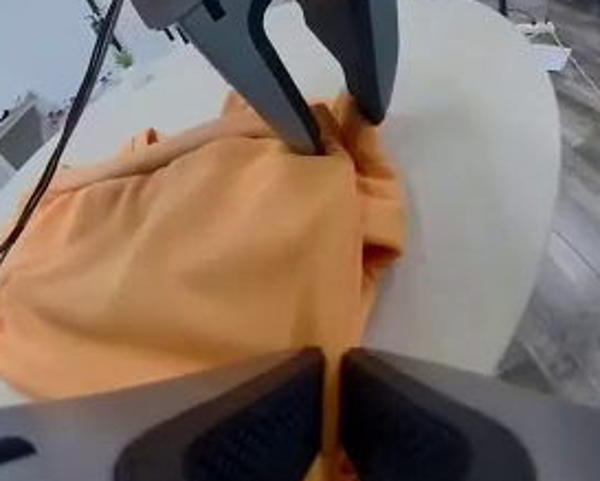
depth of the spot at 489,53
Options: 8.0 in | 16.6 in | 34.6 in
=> 8.0 in
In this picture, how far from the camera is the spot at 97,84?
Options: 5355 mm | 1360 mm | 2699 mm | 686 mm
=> 2699 mm
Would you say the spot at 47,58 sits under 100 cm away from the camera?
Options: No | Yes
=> No
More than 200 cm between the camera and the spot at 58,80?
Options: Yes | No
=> Yes
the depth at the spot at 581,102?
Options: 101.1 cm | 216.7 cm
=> 101.1 cm
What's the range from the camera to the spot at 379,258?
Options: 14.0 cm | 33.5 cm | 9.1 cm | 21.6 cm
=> 14.0 cm
